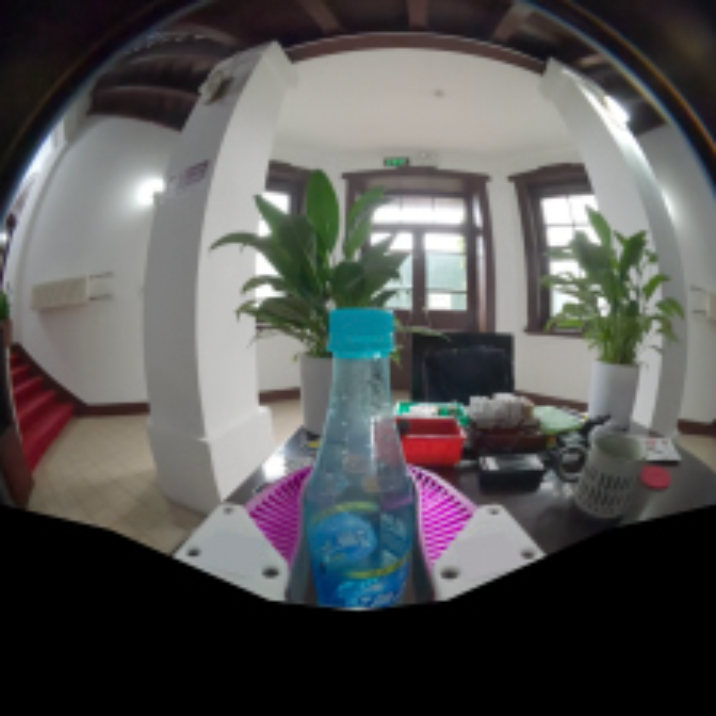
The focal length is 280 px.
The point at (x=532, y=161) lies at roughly 2465 millimeters from the camera.
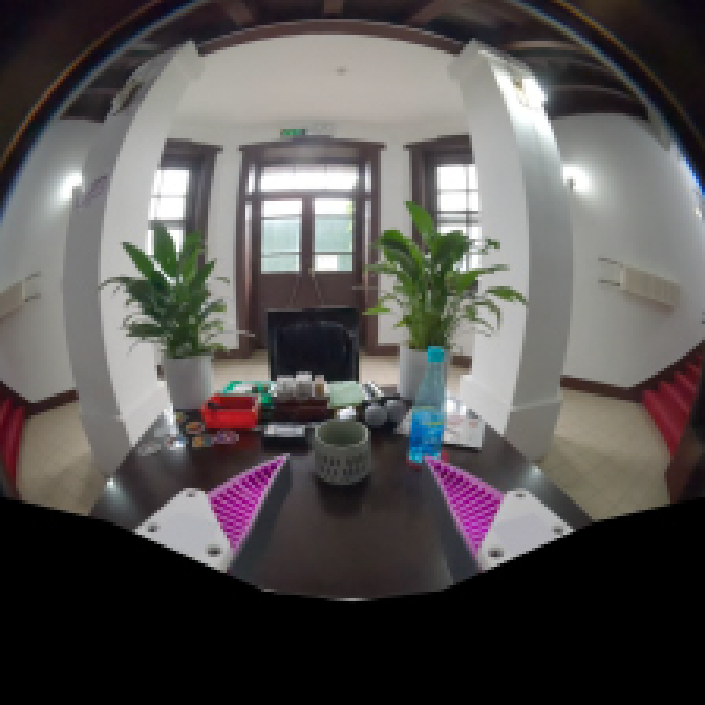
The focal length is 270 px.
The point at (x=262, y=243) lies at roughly 3767 millimeters from the camera.
